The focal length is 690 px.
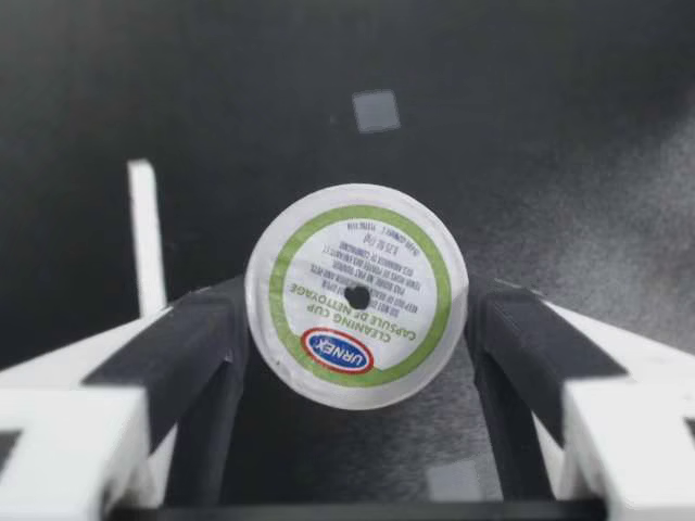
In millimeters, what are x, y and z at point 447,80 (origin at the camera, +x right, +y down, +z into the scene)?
(36, -81, 319)

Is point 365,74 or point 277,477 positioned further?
point 365,74

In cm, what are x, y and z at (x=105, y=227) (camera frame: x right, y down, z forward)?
(-11.2, -1.2, 29.3)

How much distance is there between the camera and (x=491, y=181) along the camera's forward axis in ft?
0.999

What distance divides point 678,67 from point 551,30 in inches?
2.43

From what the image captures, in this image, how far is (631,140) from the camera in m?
0.313

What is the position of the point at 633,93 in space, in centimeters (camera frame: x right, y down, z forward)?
(12.2, -7.5, 32.0)

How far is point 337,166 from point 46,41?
148 millimetres

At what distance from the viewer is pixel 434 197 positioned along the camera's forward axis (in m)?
0.302

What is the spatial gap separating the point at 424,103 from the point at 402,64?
22 millimetres

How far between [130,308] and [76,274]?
0.028m

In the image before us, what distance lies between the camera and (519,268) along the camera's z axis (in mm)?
293

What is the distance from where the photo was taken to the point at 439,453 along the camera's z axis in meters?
0.269

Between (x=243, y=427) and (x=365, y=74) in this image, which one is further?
(x=365, y=74)

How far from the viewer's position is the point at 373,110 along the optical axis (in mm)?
313

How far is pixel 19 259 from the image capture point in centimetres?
28.8

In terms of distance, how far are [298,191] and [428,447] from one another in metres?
0.120

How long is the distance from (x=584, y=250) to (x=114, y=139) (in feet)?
0.690

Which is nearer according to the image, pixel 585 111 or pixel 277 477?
pixel 277 477

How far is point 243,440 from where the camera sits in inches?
10.58

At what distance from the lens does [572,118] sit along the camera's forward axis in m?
0.315
